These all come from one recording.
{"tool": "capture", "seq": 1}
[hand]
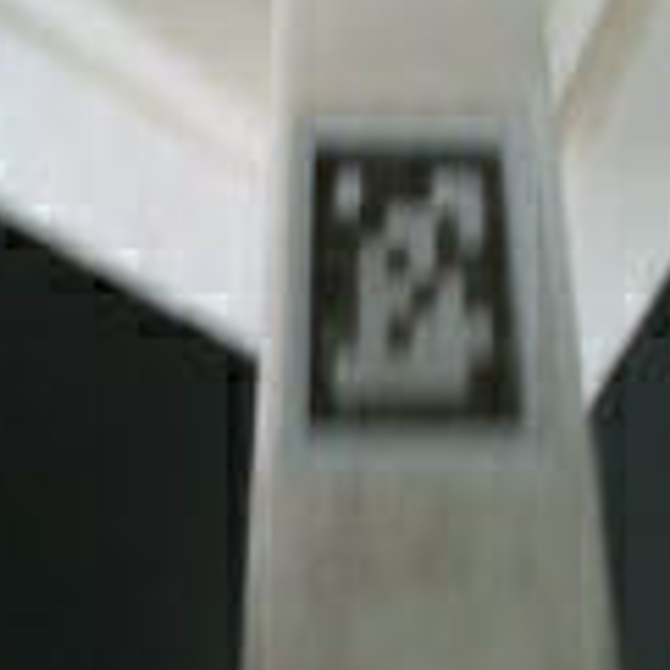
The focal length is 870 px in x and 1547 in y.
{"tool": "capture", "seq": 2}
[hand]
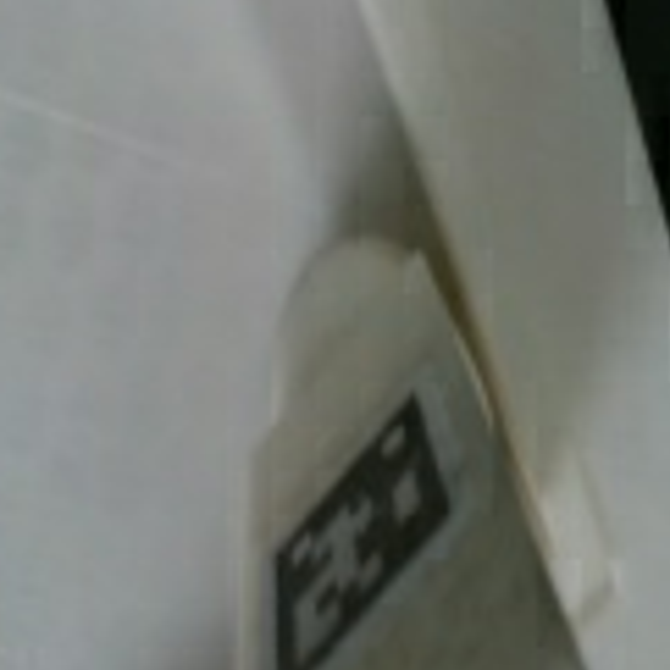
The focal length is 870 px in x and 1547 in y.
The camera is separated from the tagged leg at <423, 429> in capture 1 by 3.0 inches.
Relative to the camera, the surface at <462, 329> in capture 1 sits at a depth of 3.2 inches.
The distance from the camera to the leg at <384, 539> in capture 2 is 3.6 inches.
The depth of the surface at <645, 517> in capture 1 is 8.3 inches.
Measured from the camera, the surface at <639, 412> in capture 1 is 7.7 inches away.
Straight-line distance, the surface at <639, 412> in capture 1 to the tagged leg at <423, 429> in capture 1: 5.2 inches.
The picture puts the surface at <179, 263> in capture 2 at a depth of 5.7 inches.
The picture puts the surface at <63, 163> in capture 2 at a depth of 5.5 inches.
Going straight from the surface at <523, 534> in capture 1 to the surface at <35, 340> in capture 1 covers 5.9 inches.
